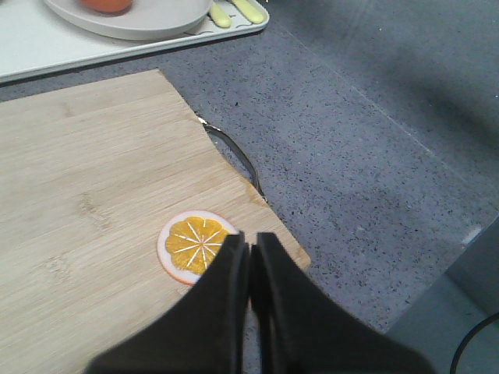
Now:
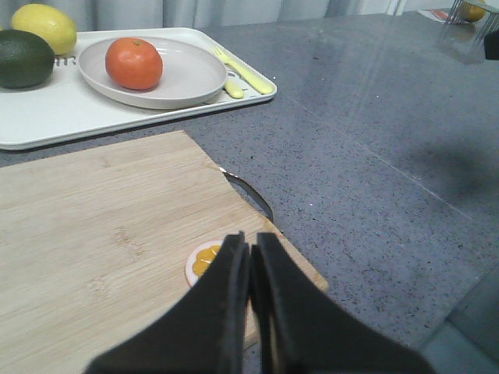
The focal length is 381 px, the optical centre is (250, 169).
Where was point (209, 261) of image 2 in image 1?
[184, 236]
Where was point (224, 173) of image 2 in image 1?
[204, 125]
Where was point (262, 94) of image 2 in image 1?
[252, 23]
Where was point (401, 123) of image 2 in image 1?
[403, 64]
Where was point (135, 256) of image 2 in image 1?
[101, 229]
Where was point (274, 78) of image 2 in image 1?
[266, 1]
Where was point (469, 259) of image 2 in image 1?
[458, 226]
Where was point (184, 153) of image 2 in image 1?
[159, 100]
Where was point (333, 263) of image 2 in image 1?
[317, 232]
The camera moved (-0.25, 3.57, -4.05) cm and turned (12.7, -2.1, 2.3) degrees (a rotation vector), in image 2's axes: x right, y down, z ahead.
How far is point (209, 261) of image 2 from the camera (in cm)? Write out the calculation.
In image 1: (184, 236)
Lens distortion: small
Corrected for the turn = (184, 236) rotated by (-12.7, 2.1, -2.3) degrees = (199, 330)
Disparity in y = 330 - 261 = 69 px
Pixels from centre = 330 - 169 = 161 px
Depth = (focal length × move down - pixels from centre × move ahead) / disparity = (381 × 3.57 - 161 × (-4.05)) / 69 = (1360.17 - (-652.05)) / 69 = 2012.22 / 69 = 29.2 cm
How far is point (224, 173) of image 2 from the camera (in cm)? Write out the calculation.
In image 1: (204, 125)
Lens distortion: small
Corrected for the turn = (204, 125) rotated by (-12.7, 2.1, -2.3) degrees = (218, 211)
Disparity in y = 211 - 173 = 38 px
Pixels from centre = 211 - 169 = 42 px
Depth = (focal length × move down - pixels from centre × move ahead) / disparity = (381 × 3.57 - 42 × (-4.05)) / 38 = (1360.17 - (-170.1)) / 38 = 1530.27 / 38 = 40.3 cm
